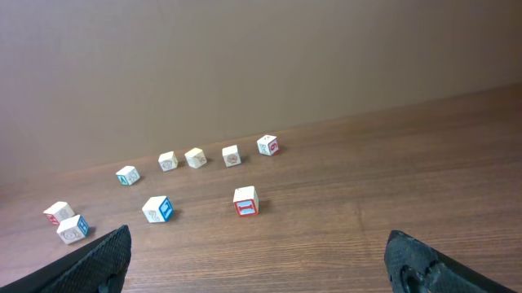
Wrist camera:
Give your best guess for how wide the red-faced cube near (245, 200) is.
3.4 cm
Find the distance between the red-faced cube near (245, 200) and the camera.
37.7 cm
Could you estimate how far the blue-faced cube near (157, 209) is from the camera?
40.7 cm
